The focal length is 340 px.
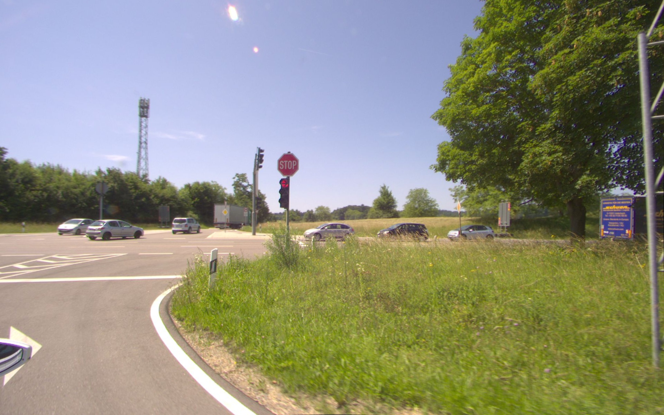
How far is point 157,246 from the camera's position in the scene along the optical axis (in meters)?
19.7

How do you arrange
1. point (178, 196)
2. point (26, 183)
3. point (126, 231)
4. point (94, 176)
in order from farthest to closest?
point (178, 196) > point (94, 176) > point (26, 183) > point (126, 231)

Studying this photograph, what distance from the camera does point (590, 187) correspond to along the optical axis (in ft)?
34.0

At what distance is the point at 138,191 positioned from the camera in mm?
62958

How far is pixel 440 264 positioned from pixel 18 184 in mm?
62055

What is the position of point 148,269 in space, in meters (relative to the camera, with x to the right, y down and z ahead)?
(-5.97, 1.74, 11.05)

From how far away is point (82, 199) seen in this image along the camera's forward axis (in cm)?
5323

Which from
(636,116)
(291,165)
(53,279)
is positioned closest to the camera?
(53,279)

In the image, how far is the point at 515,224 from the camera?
48.0 metres

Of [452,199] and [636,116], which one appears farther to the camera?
[452,199]

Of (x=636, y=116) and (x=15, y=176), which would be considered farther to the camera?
(x=15, y=176)

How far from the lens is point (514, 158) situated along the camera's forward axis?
14080mm

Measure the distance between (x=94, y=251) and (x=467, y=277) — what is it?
17.2m

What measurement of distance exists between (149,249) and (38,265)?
22.6 ft

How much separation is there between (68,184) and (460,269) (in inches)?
2418

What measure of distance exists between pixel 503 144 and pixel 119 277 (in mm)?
15464

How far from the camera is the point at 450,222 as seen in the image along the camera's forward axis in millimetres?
50429

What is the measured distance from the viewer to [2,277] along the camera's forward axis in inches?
353

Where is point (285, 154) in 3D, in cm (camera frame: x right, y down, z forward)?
(-188, -228, 1363)

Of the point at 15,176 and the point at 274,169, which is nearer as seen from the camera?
the point at 274,169

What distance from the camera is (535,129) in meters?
13.0

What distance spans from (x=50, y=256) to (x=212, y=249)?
23.1ft

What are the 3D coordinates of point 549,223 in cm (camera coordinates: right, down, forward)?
(3074, 131, 4813)
